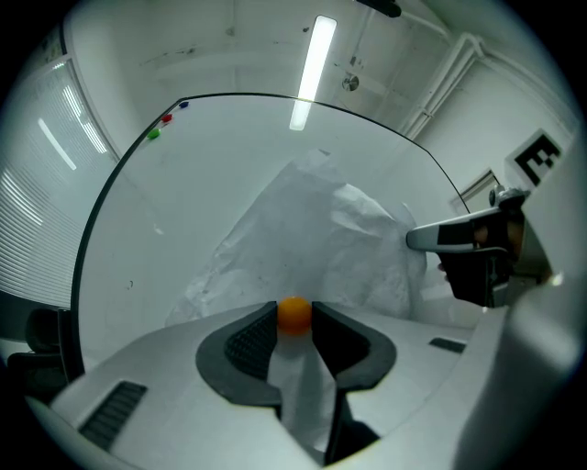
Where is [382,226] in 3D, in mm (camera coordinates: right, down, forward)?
(108, -11, 150)

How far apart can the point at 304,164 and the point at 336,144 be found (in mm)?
116

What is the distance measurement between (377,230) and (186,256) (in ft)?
0.66

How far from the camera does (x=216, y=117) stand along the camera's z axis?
21.5 centimetres

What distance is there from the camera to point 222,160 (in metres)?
0.16

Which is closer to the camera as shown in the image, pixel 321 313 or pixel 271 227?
pixel 321 313

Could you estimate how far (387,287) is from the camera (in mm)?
132

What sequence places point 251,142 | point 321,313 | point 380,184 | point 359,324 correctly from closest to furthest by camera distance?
point 359,324, point 321,313, point 251,142, point 380,184

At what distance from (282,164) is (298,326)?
189 millimetres

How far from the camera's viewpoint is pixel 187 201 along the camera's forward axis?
127 millimetres

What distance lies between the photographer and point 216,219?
0.13 meters

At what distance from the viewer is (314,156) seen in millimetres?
202

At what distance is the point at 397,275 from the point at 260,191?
0.19 meters

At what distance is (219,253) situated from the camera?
112mm

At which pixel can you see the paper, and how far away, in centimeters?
[321,239], 13.7 centimeters

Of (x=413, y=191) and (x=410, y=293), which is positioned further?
(x=413, y=191)

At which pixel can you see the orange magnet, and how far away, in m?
(295, 314), 0.104 m

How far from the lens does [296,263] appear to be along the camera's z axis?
0.421 ft

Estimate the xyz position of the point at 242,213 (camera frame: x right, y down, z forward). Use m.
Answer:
(-0.051, -0.022, 0.134)
